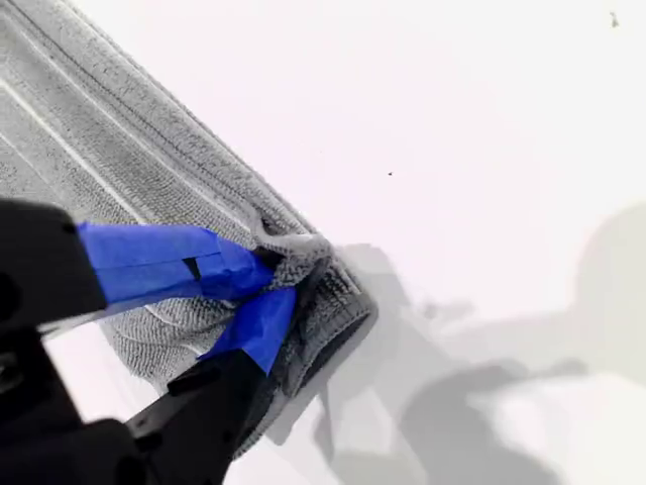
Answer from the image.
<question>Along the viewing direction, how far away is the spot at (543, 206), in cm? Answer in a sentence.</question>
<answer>The spot at (543, 206) sits about 12.0 centimeters away.</answer>
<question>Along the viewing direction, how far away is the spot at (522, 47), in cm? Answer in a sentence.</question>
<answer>The spot at (522, 47) sits about 11.3 centimeters away.</answer>
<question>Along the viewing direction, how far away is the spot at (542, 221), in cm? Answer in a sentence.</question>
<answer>The spot at (542, 221) sits about 12.1 centimeters away.</answer>
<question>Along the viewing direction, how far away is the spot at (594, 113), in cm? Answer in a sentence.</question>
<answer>The spot at (594, 113) sits about 11.0 centimeters away.</answer>
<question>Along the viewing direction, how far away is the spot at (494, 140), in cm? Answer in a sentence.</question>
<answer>The spot at (494, 140) sits about 12.2 centimeters away.</answer>
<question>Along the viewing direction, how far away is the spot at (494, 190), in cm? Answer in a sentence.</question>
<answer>The spot at (494, 190) sits about 12.5 centimeters away.</answer>
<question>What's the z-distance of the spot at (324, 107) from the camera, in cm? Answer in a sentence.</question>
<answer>I'd say 14.3 centimeters.</answer>
